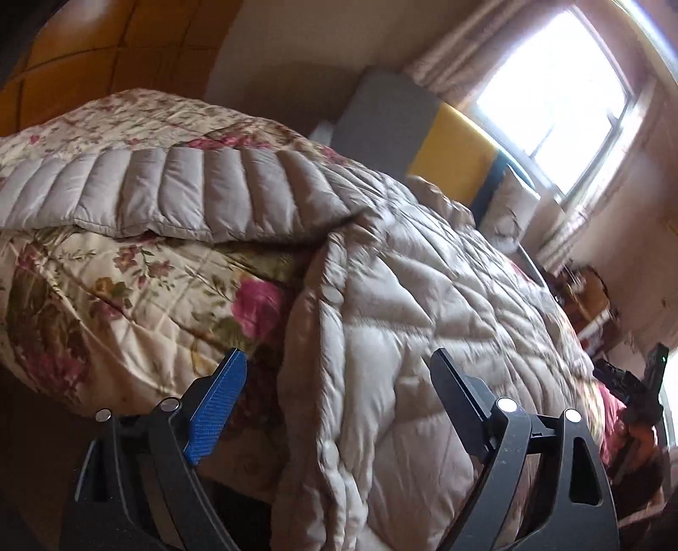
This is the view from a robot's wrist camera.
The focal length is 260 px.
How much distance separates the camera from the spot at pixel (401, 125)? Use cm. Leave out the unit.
97.7
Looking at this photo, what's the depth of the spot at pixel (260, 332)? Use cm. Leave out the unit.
16.8
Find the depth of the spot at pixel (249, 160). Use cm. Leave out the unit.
23.8
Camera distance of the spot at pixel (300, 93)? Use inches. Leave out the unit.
42.6
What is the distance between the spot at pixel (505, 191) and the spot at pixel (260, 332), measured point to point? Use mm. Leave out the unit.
1333
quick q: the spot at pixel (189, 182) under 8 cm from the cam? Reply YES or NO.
NO.
